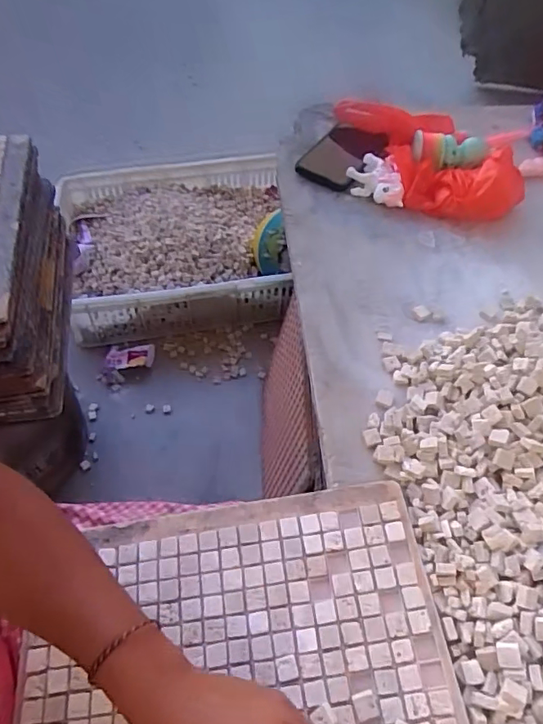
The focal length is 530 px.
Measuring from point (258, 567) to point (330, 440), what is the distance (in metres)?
0.138

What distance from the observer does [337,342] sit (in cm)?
57.3

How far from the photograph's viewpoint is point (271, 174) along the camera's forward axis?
125.8 centimetres

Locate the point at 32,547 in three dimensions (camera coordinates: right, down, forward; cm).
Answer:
(-15.0, 11.6, 33.2)

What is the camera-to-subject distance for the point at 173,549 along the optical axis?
17.54 inches

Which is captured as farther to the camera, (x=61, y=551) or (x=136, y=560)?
(x=136, y=560)

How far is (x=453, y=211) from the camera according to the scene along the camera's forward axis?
67.5 centimetres

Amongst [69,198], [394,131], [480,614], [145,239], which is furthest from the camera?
[69,198]

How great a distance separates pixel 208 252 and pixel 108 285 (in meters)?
0.214

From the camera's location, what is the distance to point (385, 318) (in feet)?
1.951

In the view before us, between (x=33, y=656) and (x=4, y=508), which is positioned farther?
(x=33, y=656)

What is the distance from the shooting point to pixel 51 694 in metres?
0.390

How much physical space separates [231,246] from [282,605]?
2.716ft

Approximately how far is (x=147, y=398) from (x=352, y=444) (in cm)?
63.3

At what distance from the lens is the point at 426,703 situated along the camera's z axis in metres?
0.371

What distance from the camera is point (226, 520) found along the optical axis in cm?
46.2

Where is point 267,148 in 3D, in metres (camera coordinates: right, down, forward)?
(-0.010, -0.481, 1.191)

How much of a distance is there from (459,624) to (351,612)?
83mm

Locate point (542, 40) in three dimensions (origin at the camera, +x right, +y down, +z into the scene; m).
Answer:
(0.681, -0.808, 1.328)

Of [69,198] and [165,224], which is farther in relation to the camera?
[69,198]

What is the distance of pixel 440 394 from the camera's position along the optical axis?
1.714 ft

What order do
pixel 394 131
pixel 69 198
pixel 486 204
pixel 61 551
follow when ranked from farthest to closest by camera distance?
pixel 69 198, pixel 394 131, pixel 486 204, pixel 61 551

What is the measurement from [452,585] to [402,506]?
0.072m
